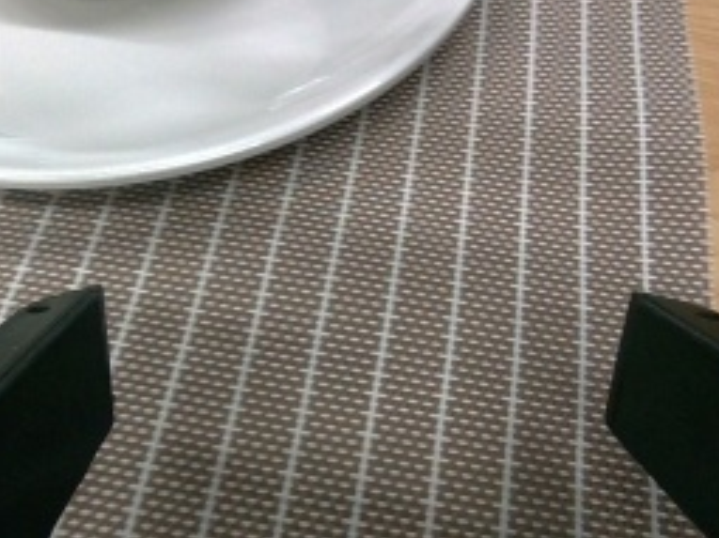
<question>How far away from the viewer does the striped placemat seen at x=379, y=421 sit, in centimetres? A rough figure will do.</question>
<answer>11 centimetres</answer>
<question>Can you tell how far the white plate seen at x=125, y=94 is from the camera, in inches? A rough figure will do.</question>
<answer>6 inches</answer>
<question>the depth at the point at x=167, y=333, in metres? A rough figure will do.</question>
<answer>0.12 metres</answer>
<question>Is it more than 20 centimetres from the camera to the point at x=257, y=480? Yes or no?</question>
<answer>no</answer>
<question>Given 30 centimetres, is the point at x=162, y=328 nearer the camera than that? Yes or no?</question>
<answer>yes</answer>
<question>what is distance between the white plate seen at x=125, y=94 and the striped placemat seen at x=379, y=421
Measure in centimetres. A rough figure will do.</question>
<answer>10 centimetres</answer>
